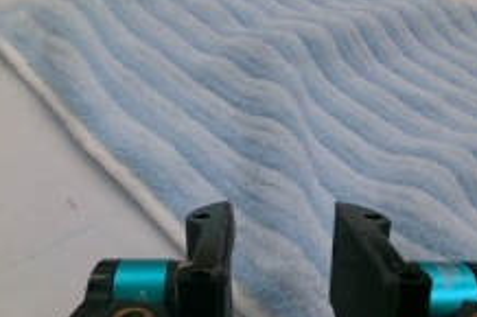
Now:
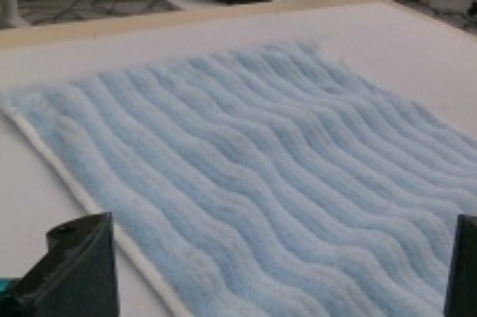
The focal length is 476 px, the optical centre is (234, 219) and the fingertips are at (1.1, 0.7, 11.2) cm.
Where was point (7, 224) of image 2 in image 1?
out of view
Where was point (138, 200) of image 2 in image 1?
[146, 134]
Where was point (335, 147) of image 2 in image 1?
[374, 61]
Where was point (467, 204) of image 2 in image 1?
out of view
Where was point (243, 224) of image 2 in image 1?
[271, 154]
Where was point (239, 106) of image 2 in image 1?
[259, 17]
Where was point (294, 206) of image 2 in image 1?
[325, 133]
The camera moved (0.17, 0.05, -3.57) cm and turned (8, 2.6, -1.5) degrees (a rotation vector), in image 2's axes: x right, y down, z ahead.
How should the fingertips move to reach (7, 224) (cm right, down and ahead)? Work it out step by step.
In image 1: out of view, so can't triangulate
Depth by eye: about 19.4 cm
Right of the camera = (x - centre x) * depth / focal length = (7 - 234) * 19.4 / 476 = -9.3 cm
Down from the camera = (y - centre y) * depth / focal length = (224 - 219) * 19.4 / 476 = 0.2 cm
From the fingertips = (right, down, depth) - fingertips = (-9.3, 0.2, 19.4) - (1.1, 0.7, 11.2) = (-10.4, -0.5, 8.2) cm
Between the fingers? no
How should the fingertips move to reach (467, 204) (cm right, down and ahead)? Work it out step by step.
In image 1: out of view, so can't triangulate
Depth by eye: about 26.8 cm
Right of the camera = (x - centre x) * depth / focal length = (467 - 234) * 26.8 / 476 = 13.1 cm
Down from the camera = (y - centre y) * depth / focal length = (204 - 219) * 26.8 / 476 = -0.8 cm
From the fingertips = (right, down, depth) - fingertips = (13.1, -0.8, 26.8) - (1.1, 0.7, 11.2) = (12.0, -1.5, 15.6) cm
Between the fingers? no
